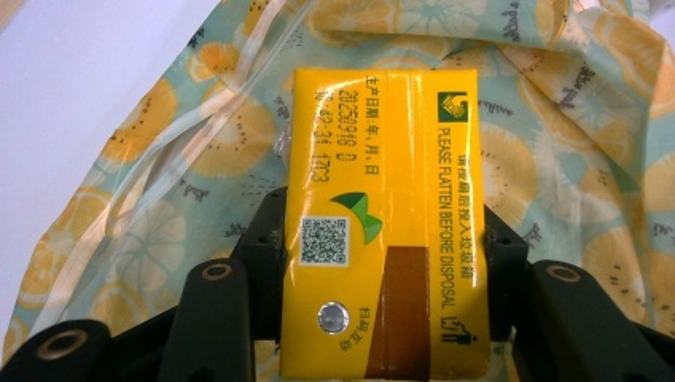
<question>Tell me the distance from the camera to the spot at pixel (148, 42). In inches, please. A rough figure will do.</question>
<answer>8 in</answer>
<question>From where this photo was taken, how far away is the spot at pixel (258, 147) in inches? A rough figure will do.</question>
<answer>6 in</answer>
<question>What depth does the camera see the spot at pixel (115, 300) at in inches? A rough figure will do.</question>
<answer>5 in</answer>
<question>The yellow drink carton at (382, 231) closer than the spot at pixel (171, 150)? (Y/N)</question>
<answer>Y</answer>
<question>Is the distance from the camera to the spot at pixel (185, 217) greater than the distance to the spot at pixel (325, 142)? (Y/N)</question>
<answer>Y</answer>
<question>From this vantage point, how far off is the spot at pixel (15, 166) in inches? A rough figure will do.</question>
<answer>8 in</answer>
